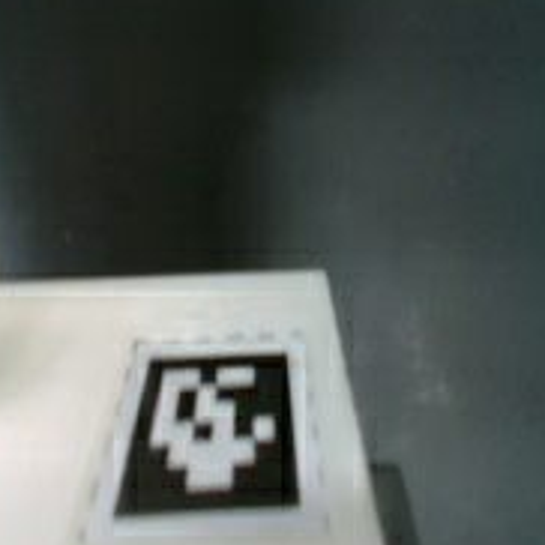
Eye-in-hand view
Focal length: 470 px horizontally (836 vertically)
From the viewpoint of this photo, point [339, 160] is 12.4 cm away.
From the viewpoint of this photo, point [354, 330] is 13.6 cm away.
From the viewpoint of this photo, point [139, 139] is 12.2 cm away.
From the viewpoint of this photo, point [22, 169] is 12.4 cm away.
